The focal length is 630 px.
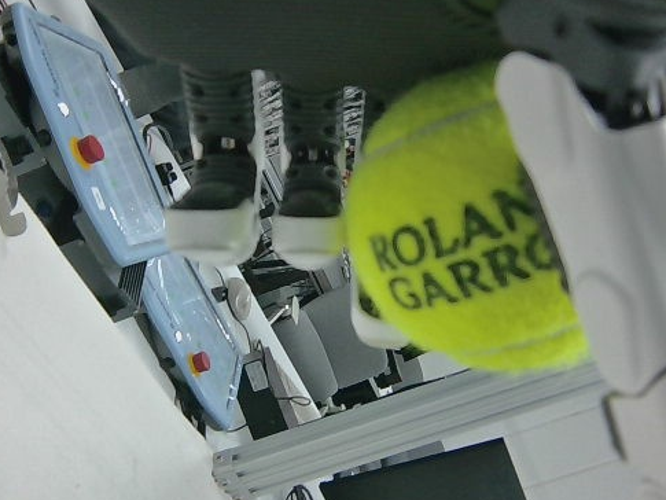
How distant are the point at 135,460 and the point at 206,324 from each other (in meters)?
0.443

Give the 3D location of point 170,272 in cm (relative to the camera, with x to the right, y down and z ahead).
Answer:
(-24.1, 3.4, 93.9)

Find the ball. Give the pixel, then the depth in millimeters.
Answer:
(467,246), 105 millimeters

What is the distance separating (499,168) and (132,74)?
3.290ft

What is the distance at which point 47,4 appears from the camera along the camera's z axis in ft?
3.278

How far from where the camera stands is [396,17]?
3.60 inches

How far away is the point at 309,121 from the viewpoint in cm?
17.2

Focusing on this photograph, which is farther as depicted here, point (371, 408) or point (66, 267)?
point (371, 408)

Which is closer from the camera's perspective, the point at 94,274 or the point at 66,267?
the point at 66,267

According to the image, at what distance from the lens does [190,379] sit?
865mm

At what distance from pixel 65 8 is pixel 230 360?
65.9cm

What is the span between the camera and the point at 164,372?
84.5cm

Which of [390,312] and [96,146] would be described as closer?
[390,312]

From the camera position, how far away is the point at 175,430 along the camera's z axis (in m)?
0.668

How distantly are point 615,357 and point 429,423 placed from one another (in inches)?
23.72

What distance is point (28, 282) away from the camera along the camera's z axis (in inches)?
20.13

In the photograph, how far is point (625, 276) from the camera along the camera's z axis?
7.8 centimetres

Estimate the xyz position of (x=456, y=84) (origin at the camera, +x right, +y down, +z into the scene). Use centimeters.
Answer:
(2.0, -2.7, 10.2)
